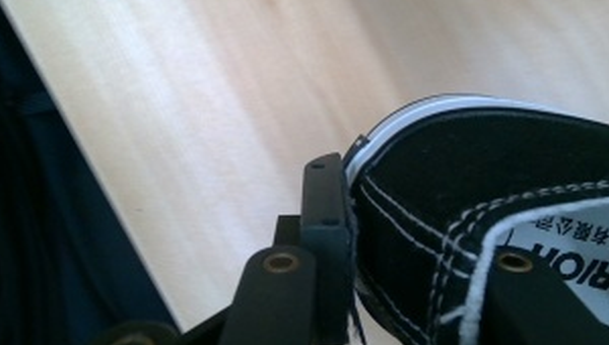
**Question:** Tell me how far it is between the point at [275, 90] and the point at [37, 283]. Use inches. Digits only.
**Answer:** 8.0

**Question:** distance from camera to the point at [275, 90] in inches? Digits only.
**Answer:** 8.6

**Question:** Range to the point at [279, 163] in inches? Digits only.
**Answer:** 8.6

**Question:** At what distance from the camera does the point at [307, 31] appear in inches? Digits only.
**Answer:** 8.6

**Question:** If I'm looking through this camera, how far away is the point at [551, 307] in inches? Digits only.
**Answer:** 2.4

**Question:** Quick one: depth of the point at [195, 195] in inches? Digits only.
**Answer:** 8.8

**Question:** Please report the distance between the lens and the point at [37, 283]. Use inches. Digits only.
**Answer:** 11.4

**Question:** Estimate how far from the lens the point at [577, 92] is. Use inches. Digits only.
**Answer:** 8.2

